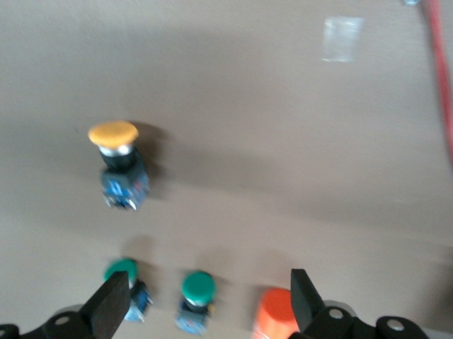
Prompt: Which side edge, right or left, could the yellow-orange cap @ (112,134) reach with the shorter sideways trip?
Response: left

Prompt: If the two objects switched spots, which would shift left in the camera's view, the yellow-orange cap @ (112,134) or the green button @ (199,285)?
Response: the green button

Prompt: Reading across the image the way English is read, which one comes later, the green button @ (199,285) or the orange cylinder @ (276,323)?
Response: the orange cylinder

